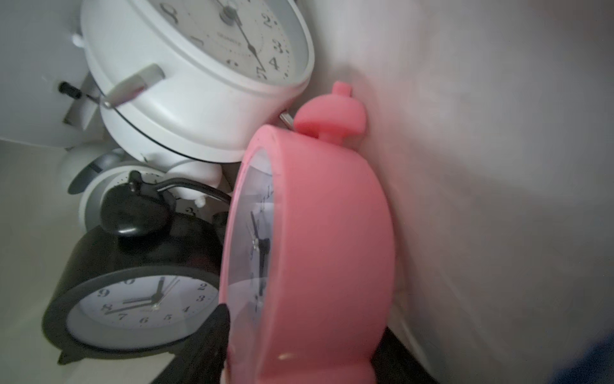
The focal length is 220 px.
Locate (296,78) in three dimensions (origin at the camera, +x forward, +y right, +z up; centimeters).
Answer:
(11.9, 0.0, 6.0)

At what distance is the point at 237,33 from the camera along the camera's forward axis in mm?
107

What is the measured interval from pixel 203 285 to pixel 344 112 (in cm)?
15.0

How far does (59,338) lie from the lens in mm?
142

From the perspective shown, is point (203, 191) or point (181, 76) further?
point (203, 191)

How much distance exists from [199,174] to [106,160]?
72 millimetres

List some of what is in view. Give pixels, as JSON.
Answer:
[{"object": "pink alarm clock", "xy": [316, 249]}]

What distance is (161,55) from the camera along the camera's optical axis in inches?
3.54

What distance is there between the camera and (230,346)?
8.9cm

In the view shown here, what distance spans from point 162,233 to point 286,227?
0.12m

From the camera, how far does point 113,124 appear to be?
128 millimetres

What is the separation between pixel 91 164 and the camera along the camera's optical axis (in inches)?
6.14

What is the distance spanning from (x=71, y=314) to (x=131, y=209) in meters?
0.08

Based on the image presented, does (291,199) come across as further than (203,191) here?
No

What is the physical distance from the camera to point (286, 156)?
0.235ft

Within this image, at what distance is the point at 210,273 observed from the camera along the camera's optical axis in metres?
0.15

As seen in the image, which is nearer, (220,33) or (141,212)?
(220,33)

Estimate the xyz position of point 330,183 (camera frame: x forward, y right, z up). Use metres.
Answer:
(0.073, 0.011, 0.003)
